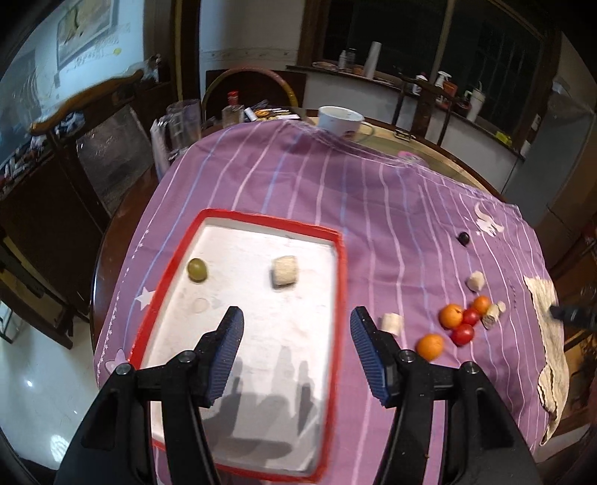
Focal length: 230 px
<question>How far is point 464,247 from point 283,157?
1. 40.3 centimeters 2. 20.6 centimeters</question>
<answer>1.</answer>
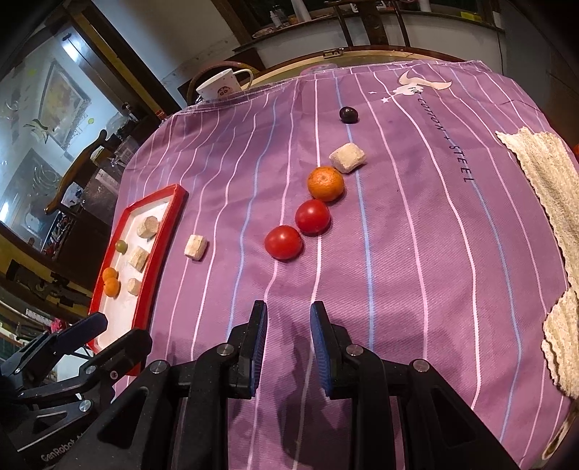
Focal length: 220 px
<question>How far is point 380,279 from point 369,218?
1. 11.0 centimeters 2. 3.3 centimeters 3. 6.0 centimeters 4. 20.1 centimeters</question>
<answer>3.</answer>
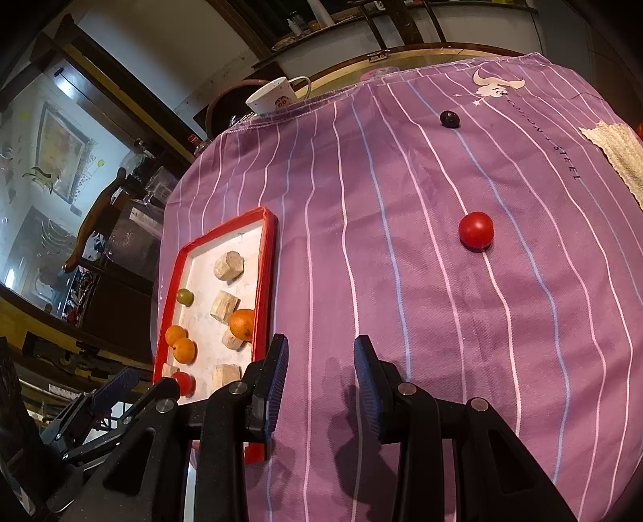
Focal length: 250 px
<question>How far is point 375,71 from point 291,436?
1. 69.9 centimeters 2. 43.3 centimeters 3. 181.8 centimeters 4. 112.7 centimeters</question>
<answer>1.</answer>
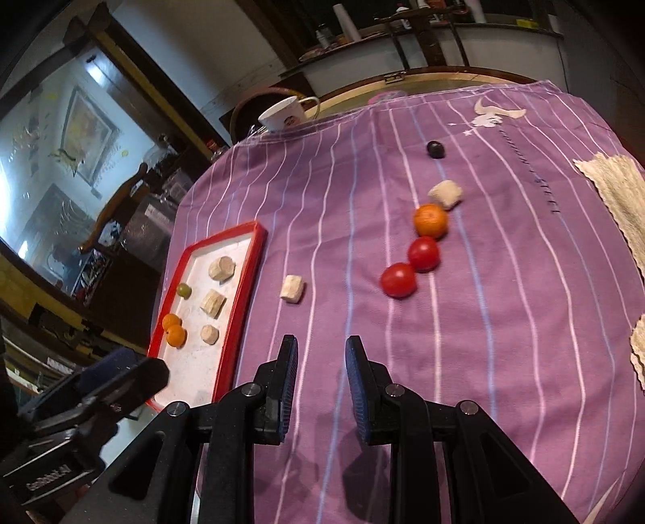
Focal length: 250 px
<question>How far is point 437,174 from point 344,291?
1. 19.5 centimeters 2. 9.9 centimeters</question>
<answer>1.</answer>
